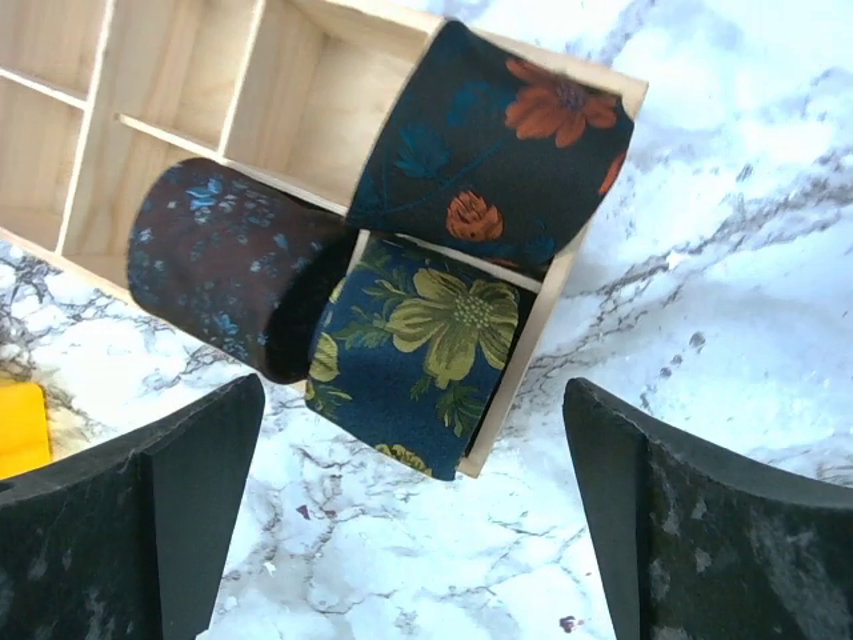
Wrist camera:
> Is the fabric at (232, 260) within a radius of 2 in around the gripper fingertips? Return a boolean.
False
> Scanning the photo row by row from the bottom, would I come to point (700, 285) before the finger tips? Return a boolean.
False
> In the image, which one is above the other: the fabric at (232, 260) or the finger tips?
The fabric at (232, 260)
